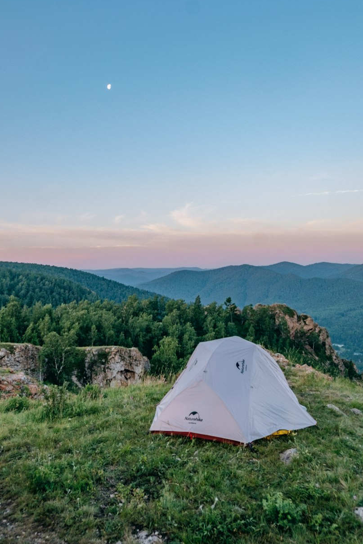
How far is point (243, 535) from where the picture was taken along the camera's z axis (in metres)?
4.32

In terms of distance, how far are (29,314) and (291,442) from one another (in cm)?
7501

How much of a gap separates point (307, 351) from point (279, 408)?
64953 millimetres

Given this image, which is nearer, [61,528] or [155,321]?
[61,528]

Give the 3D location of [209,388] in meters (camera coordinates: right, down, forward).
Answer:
(0.69, 2.97, 7.54)

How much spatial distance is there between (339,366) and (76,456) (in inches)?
2722

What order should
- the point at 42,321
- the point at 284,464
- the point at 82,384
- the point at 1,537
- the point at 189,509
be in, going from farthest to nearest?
the point at 42,321
the point at 82,384
the point at 284,464
the point at 189,509
the point at 1,537

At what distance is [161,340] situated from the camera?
2382 inches

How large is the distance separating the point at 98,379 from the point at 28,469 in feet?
124

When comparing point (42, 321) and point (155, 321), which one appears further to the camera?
point (155, 321)

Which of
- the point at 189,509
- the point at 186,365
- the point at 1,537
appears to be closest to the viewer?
the point at 1,537

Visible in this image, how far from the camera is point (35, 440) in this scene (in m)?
6.84

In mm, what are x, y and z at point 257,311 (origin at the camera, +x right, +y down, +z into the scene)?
(19640, 10914, 77728)

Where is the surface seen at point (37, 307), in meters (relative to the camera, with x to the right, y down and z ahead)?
(-35.50, 9.21, 70.88)

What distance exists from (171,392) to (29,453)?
373 centimetres

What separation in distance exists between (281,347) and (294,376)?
55.6 meters

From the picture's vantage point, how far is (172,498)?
16.5 feet

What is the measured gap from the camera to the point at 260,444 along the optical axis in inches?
279

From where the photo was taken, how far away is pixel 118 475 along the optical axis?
5725 mm

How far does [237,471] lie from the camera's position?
5.85m

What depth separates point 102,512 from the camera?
4.78 m

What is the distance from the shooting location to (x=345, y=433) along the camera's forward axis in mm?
7729

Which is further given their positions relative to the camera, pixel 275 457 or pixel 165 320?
pixel 165 320
